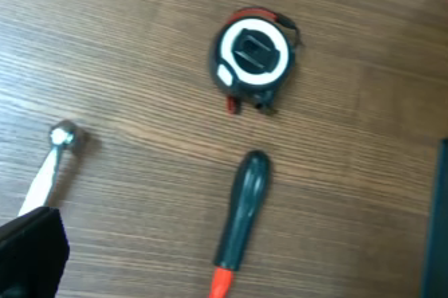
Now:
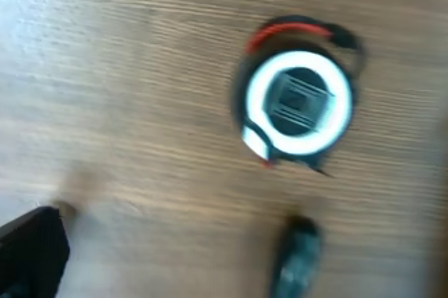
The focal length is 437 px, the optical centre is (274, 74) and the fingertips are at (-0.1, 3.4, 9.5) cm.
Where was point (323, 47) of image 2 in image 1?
[272, 22]
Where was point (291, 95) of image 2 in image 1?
[251, 45]
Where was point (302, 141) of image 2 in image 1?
[258, 77]
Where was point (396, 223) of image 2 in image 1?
[327, 170]
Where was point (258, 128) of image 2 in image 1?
[227, 63]
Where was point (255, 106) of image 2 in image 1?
[226, 49]
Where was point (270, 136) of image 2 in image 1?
[235, 70]
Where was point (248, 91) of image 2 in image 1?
[223, 40]
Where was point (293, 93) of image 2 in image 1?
[252, 44]
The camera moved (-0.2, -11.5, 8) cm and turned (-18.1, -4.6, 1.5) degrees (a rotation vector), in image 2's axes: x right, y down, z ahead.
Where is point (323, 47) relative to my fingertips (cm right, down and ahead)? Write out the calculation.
Same point in image 1: (272, 22)
Lens distortion: small
Corrected for the turn = (272, 22) rotated by (18.1, 4.6, -1.5) degrees = (305, -130)
Disparity in y = -130 − 47 = -177 px
Pixels from centre = -130 − 74 = -204 px
Depth = (focal length × move down − pixels from centre × move ahead) ÷ disparity = (437 × (-11.5) − (-204) × 8) ÷ (-177) = (-5025.5 − (-1632)) ÷ (-177) = -3393.5 ÷ (-177) = 19.2 cm
Right of the camera = (x − centre x) × depth ÷ focal length = (323 − 274) × 19.2 ÷ 437 = 2.2 cm
Down from the camera = (y − centre y) × depth ÷ focal length = (47 − 74) × 19.2 ÷ 437 = -1.2 cm
Offset = (right, down, depth) − fingertips = (2.2, -1.2, 19.2) − (-0.1, 3.4, 9.5) = (2.3, -4.6, 9.7) cm
If I closed now, would that point be between the fingertips? no
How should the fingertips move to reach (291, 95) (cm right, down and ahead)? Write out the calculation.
Same point in image 1: (251, 45)
Lens distortion: small
Corrected for the turn = (251, 45) rotated by (18.1, 4.6, -1.5) degrees = (283, -101)
Disparity in y = -101 − 95 = -196 px
Pixels from centre = -101 − 74 = -175 px
Depth = (focal length × move down − pixels from centre × move ahead) ÷ disparity = (437 × (-11.5) − (-175) × 8) ÷ (-196) = (-5025.5 − (-1400)) ÷ (-196) = -3625.5 ÷ (-196) = 18.5 cm
Right of the camera = (x − centre x) × depth ÷ focal length = (291 − 274) × 18.5 ÷ 437 = 0.7 cm
Down from the camera = (y − centre y) × depth ÷ focal length = (95 − 74) × 18.5 ÷ 437 = 0.9 cm
Offset = (right, down, depth) − fingertips = (0.7, 0.9, 18.5) − (-0.1, 3.4, 9.5) = (0.8, -2.5, 9.0) cm
If I closed now, would that point be between the fingertips? no
